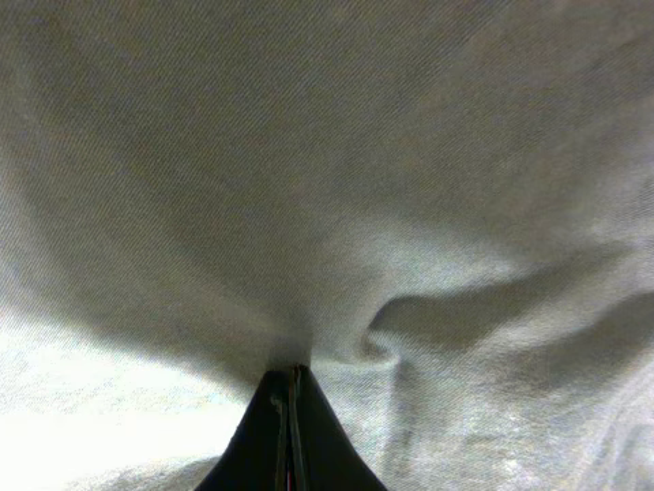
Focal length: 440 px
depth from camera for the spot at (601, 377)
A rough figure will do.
Roughly 4 in.

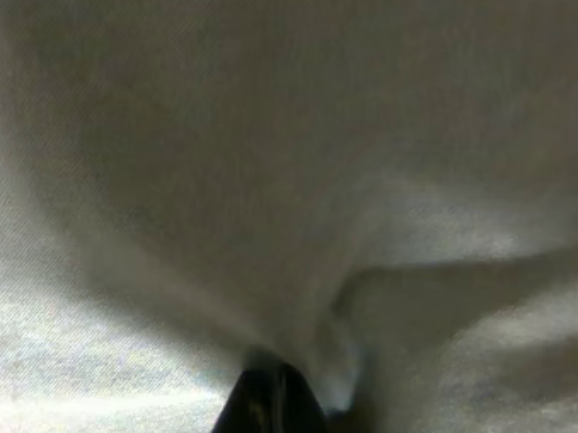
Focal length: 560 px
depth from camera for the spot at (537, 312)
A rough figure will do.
Roughly 4 in.

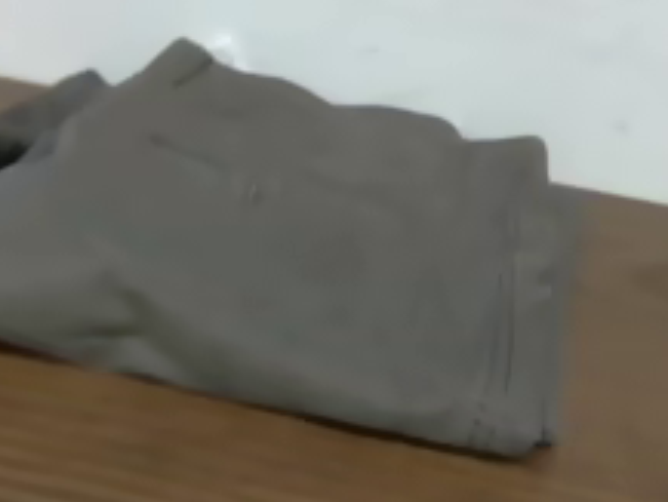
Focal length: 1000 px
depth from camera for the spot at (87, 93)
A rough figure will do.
Roughly 23 in.

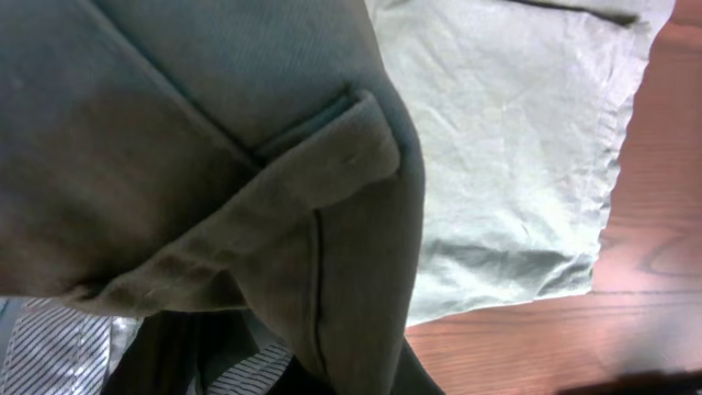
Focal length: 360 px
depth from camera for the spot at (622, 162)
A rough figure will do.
Roughly 13 in.

